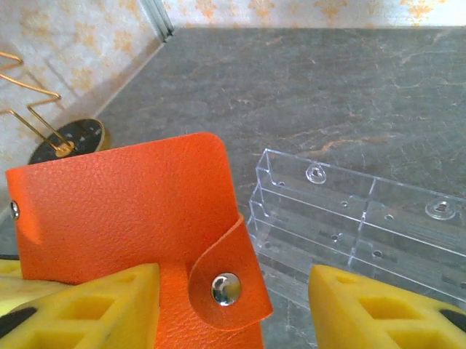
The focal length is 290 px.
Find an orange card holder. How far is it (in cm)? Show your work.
Location: (103, 214)
Edges: (27, 278), (248, 236)
Size in the image = sqrt((248 - 27)**2 + (278 - 236)**2) = 225 px
Physical size ~ 7.7 cm
Depth = focal length * physical size / size in the image = 290 * 7.7 / 225 = 9.9 cm
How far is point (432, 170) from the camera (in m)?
0.319
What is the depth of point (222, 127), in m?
0.452
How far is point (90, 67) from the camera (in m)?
0.626
